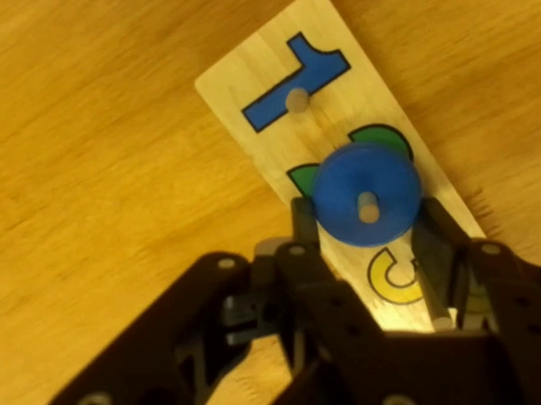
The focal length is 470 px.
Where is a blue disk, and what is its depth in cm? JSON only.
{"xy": [364, 167], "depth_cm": 15.8}
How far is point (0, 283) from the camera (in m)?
0.217
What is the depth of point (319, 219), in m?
0.166
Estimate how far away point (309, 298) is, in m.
0.097
